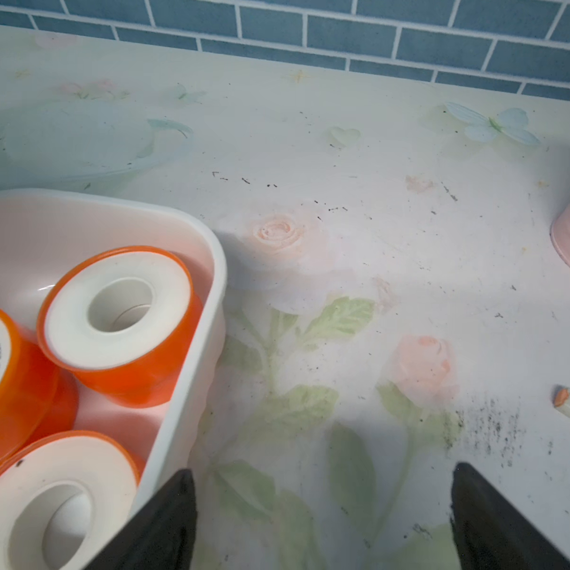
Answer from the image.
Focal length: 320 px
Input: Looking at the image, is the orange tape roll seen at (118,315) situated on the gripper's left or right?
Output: left
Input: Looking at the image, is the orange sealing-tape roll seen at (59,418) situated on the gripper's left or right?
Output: left
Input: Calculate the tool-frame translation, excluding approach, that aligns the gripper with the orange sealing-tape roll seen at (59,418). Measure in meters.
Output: 0.132 to the left / 0.038 down
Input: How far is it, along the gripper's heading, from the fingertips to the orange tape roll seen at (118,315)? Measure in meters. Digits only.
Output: 0.095
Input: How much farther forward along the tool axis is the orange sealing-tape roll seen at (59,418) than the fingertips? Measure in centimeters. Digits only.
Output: 5.7
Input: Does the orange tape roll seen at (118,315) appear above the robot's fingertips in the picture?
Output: yes
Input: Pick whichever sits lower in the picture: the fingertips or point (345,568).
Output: point (345,568)
